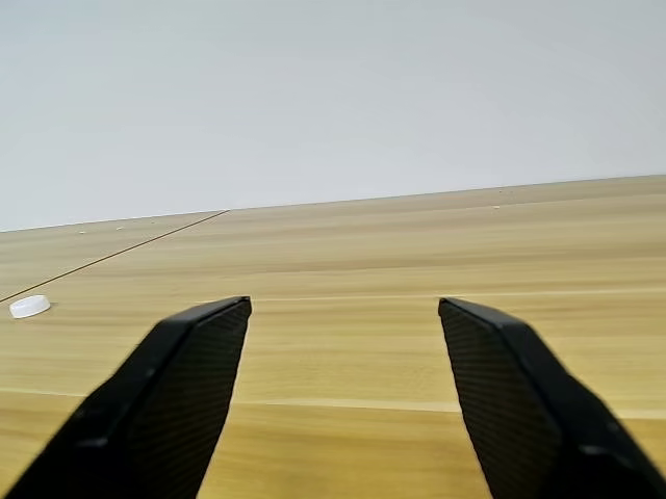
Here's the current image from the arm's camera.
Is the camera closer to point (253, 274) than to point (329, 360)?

No.

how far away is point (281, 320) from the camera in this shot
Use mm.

241

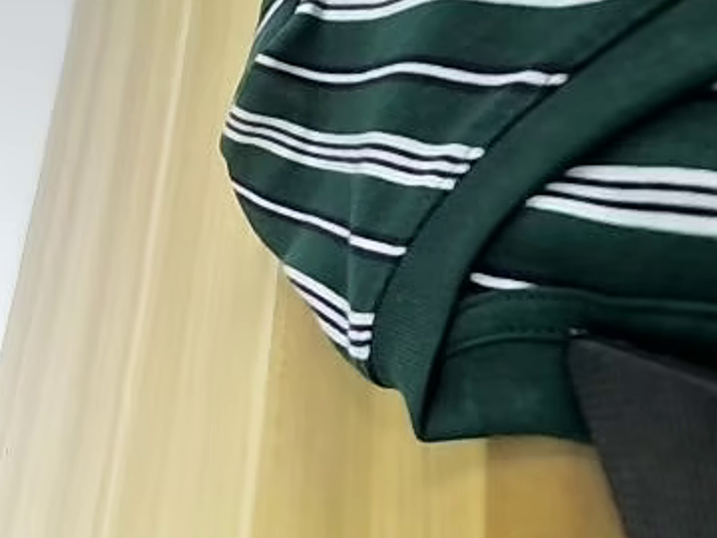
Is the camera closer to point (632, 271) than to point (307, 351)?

Yes.

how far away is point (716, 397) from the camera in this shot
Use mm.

67

